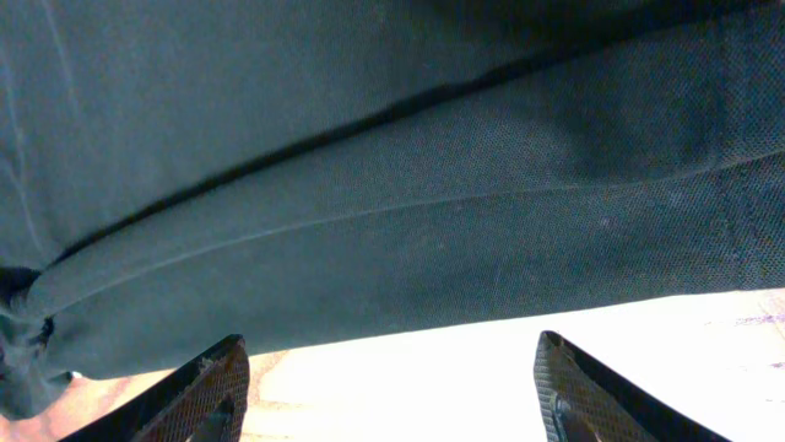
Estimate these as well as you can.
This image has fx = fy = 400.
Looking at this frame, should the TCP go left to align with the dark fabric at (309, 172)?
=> yes
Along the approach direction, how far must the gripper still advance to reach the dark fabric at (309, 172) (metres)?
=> 0.083
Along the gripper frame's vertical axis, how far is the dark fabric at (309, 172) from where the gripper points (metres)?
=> up by 0.021
